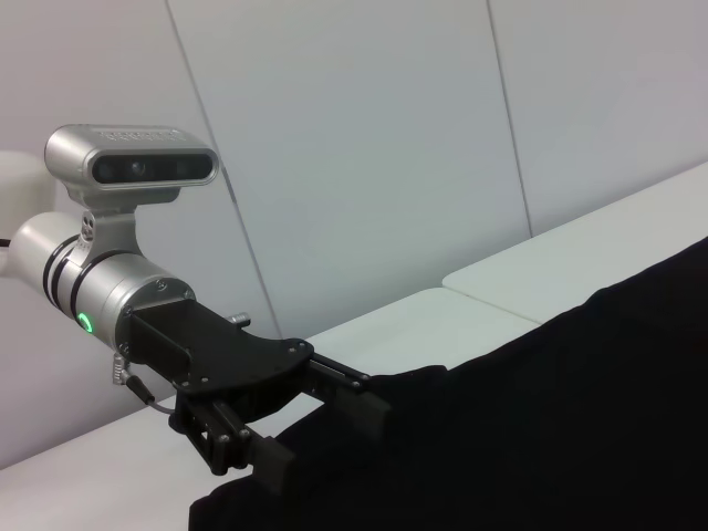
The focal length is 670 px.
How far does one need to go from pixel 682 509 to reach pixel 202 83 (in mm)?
641

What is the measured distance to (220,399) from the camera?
34.7 centimetres

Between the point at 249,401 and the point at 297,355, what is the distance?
0.131 feet

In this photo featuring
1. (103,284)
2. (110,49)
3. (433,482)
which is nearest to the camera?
(103,284)

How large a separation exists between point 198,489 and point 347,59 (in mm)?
525

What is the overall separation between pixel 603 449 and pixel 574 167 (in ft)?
1.895

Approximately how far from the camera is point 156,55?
758mm

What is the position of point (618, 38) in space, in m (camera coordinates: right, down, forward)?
(0.355, -0.316, 0.930)

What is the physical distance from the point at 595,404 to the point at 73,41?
638 millimetres

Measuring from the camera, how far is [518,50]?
89.0cm

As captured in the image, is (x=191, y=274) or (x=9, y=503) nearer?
(x=9, y=503)

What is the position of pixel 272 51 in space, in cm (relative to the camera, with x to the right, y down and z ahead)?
(-10.4, -25.6, 79.5)

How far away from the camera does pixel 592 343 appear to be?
24.14 inches

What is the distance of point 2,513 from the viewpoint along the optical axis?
2.035ft

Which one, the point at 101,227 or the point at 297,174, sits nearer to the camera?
the point at 101,227

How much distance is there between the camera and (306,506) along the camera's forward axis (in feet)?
1.646

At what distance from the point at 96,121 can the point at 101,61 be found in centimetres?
6.5

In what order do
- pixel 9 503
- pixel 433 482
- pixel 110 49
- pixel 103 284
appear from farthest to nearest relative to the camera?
pixel 110 49 → pixel 9 503 → pixel 433 482 → pixel 103 284

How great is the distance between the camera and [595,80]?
937 millimetres

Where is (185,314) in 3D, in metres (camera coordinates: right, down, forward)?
(-0.107, 0.029, 0.411)

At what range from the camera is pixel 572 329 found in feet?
2.119

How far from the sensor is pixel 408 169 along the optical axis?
0.887 meters

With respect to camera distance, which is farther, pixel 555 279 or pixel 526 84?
pixel 526 84
